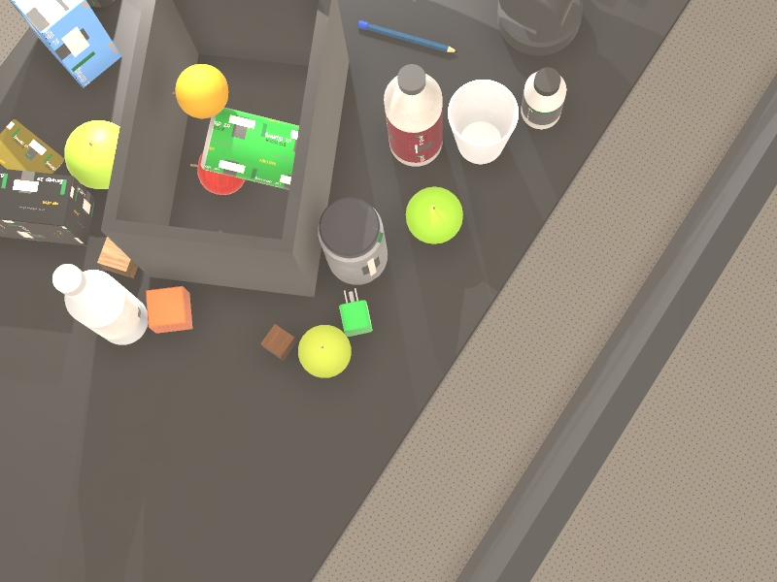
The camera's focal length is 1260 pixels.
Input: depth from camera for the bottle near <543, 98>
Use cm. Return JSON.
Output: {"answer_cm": 145}
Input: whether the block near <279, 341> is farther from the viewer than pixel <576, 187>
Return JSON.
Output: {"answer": false}
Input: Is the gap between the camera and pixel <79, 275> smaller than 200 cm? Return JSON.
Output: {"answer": true}
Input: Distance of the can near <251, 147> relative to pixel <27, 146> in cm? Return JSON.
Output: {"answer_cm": 33}
